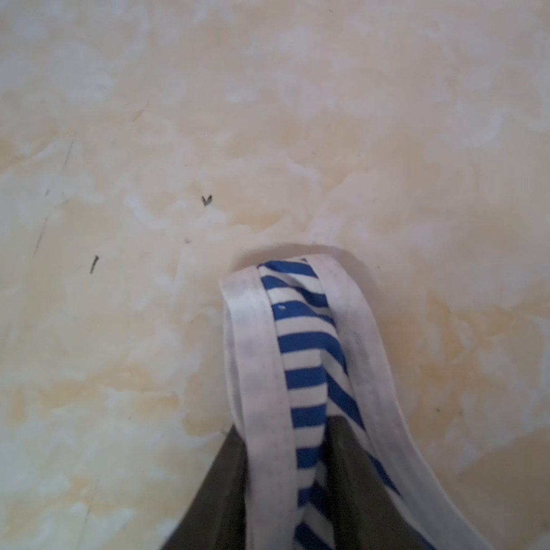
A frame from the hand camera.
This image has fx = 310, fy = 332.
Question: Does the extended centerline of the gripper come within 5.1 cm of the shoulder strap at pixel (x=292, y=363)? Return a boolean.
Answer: True

